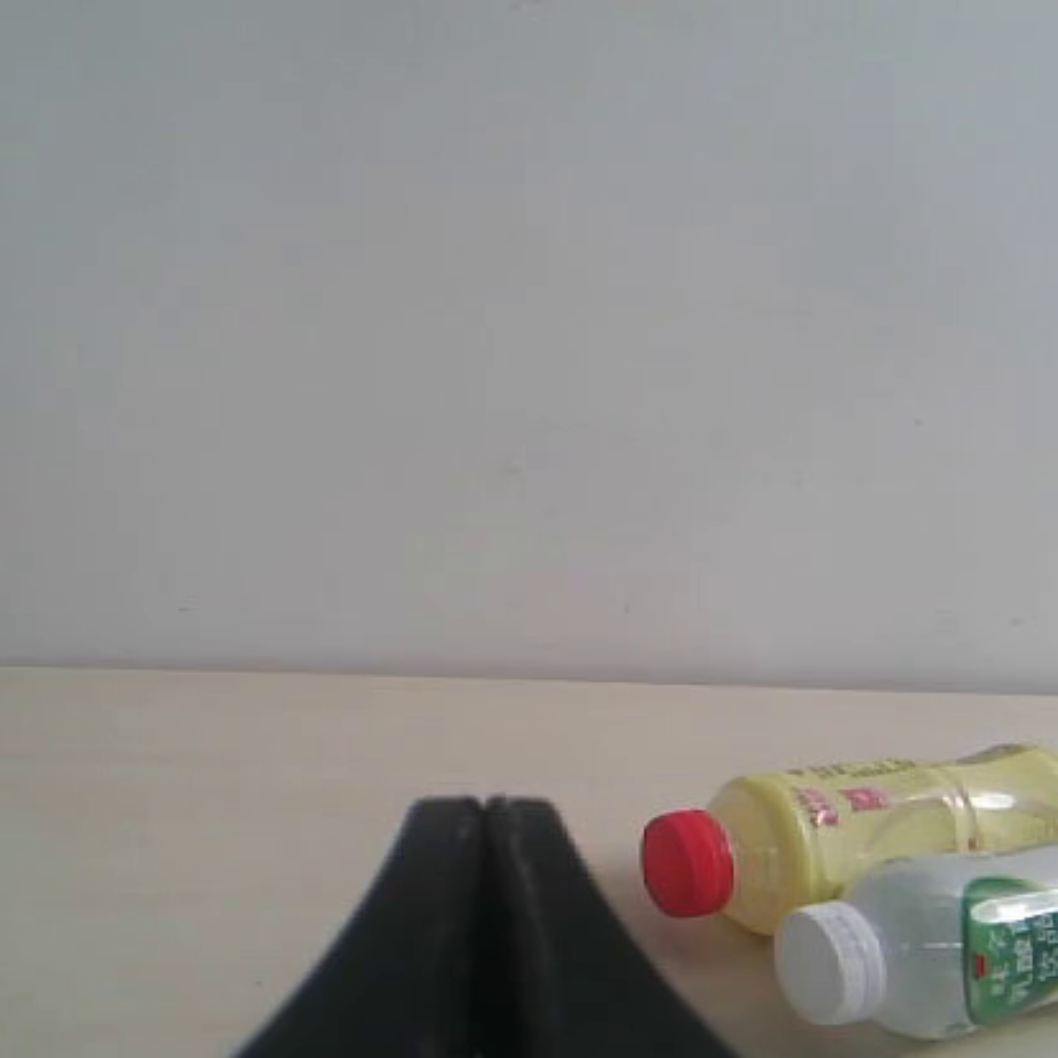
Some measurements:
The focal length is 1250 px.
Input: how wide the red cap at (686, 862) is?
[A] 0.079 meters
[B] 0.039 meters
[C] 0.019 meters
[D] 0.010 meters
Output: B
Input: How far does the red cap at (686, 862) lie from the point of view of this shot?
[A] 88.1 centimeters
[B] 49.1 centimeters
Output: B
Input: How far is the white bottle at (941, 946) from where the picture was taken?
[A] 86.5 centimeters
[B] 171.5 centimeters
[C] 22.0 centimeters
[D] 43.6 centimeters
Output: D
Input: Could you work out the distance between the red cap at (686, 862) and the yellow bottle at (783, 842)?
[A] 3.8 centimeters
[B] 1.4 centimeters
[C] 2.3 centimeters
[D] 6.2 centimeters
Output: A
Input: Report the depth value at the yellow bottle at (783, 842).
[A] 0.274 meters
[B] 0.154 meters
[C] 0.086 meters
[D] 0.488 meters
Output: D
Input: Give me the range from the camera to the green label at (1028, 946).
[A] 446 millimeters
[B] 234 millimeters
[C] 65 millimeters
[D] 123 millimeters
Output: A
